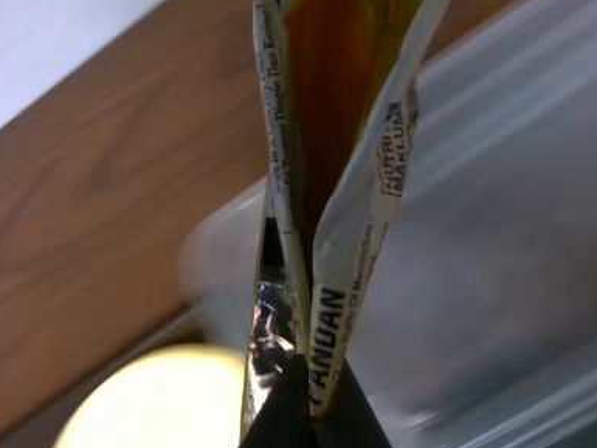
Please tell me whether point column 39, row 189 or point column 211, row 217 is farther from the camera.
Point column 39, row 189.

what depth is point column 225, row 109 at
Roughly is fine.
0.35 metres.

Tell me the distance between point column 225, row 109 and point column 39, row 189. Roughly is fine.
0.16 metres.

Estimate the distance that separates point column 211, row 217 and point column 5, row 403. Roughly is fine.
0.20 metres.

